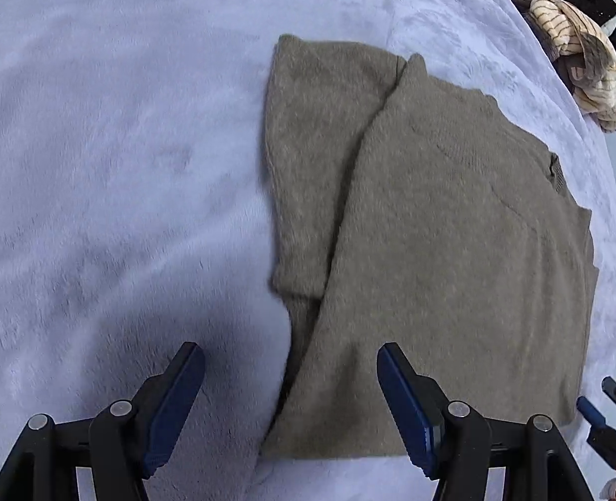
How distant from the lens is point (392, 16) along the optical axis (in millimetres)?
212

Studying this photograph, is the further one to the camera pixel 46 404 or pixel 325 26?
pixel 325 26

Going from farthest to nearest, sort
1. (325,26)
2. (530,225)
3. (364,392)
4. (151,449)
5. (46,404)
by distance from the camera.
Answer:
(530,225) > (325,26) > (364,392) > (46,404) > (151,449)

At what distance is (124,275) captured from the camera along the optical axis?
0.12 metres

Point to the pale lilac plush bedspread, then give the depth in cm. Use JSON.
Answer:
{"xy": [63, 151], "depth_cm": 11.3}

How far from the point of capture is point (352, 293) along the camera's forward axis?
155 millimetres

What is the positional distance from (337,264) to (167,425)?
4.18 inches

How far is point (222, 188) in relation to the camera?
147 mm

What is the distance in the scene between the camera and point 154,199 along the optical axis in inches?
5.25

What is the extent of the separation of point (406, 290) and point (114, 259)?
154 mm

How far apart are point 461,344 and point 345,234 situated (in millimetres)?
109

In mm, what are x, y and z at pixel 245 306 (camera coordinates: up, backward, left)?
(-26, -138, 29)

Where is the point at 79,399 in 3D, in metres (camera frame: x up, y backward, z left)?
(-0.068, -0.100, 0.105)

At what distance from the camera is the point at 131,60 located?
0.13 metres

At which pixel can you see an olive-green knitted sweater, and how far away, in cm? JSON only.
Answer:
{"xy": [437, 236], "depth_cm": 18.2}

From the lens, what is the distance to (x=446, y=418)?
2.77 inches

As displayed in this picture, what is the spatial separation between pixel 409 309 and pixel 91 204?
17.7 cm

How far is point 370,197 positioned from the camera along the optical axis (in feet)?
0.55
